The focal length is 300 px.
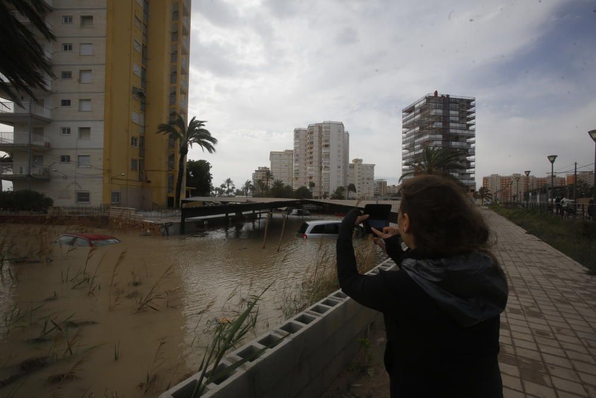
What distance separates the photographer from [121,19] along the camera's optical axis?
92.7 ft

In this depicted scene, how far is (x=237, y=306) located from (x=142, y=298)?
5.84 ft

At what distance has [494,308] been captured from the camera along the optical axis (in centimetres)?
104

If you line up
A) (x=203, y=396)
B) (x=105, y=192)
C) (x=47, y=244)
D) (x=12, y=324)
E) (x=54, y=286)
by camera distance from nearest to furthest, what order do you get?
(x=203, y=396) < (x=12, y=324) < (x=54, y=286) < (x=47, y=244) < (x=105, y=192)

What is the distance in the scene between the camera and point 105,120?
2652 centimetres

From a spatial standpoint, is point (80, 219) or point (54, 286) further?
point (80, 219)

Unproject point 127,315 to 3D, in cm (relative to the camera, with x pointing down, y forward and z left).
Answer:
(193, 489, 283)

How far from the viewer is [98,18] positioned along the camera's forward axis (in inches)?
1062

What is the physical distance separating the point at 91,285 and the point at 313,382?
235 inches

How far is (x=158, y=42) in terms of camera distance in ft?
106

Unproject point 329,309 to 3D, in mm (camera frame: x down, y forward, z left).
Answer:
(985, 2639, -285)

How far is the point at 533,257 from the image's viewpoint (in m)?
8.45

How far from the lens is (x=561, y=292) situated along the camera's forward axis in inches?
209

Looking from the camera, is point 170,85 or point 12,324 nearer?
point 12,324

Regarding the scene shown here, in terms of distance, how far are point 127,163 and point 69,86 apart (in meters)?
8.06

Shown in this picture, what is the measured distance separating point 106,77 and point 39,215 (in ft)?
46.2

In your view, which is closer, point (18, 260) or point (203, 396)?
point (203, 396)

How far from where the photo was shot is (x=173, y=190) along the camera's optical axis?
3472cm

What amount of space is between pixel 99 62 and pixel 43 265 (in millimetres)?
26135

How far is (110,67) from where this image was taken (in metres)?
26.9

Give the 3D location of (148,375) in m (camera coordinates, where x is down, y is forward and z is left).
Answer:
(1.90, 3.18, 1.61)

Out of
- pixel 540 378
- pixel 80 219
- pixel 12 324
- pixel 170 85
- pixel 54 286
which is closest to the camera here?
pixel 540 378

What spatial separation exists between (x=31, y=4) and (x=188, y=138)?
24.4m
